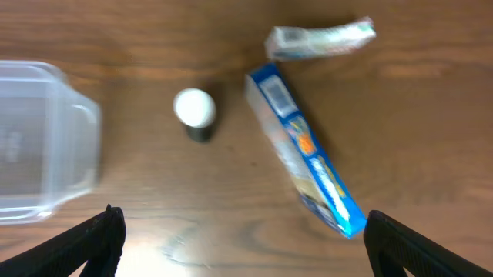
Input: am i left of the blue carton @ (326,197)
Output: Yes.
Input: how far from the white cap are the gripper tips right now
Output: 13.0cm.
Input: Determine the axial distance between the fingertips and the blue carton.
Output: 10.5cm.
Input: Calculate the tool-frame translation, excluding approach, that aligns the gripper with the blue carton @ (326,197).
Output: Right by 7.1cm, then down by 6.7cm.
